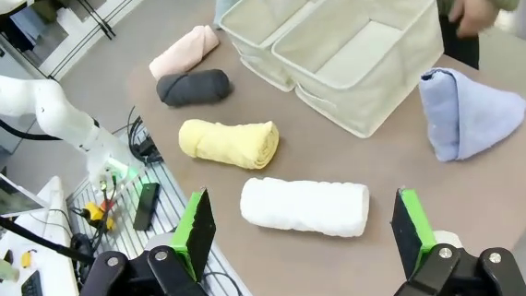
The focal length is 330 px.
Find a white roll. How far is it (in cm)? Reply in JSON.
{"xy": [333, 209], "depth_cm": 47.1}
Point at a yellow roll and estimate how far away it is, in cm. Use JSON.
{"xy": [246, 146], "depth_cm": 60.8}
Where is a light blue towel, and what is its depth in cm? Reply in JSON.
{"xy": [472, 115], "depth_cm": 44.5}
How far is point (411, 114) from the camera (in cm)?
60.5
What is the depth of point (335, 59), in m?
0.758
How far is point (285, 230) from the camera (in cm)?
56.3
